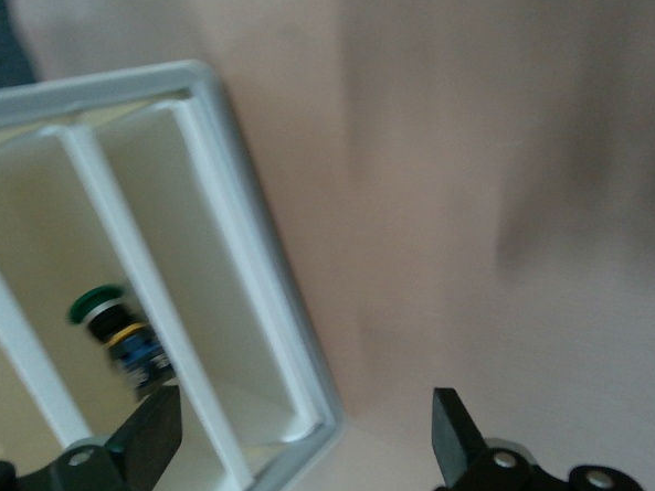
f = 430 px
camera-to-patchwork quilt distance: Can't see any patchwork quilt
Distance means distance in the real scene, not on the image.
the spot at [235, 92] ↔ the spot at [172, 438] distance: 20.4 cm
can see the green-capped button: 1
the spot at [150, 286] → the spot at [192, 24] length: 16.7 cm
